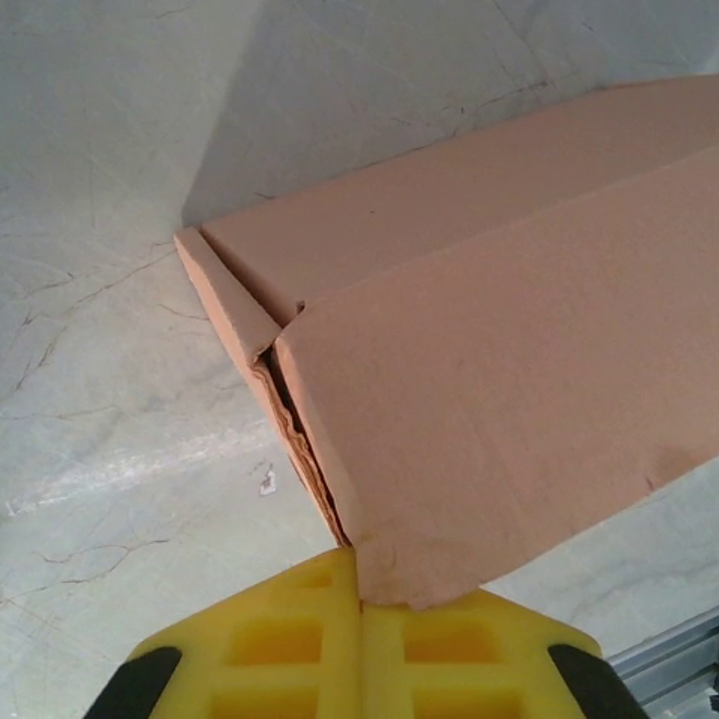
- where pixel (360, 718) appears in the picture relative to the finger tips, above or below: below
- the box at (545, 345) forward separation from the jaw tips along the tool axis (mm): 5
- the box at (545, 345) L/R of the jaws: right
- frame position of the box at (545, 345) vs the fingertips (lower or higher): higher
